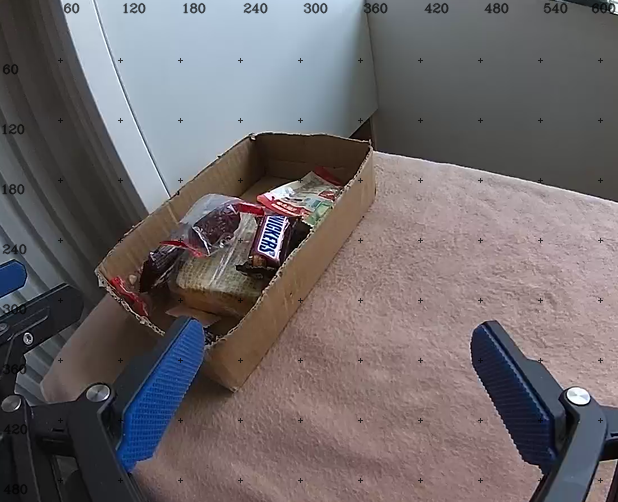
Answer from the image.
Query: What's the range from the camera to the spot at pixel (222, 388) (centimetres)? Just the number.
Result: 24.2
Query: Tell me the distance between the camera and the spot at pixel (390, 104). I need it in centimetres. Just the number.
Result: 81.5
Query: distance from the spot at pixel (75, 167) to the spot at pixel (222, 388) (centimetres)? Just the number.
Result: 37.1
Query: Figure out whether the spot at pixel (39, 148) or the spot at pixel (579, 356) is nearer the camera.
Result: spot at pixel (579, 356)
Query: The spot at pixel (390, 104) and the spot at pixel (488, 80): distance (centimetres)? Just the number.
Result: 26.5
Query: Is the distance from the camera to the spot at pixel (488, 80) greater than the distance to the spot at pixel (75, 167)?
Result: Yes
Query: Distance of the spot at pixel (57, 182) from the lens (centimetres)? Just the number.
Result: 38.2
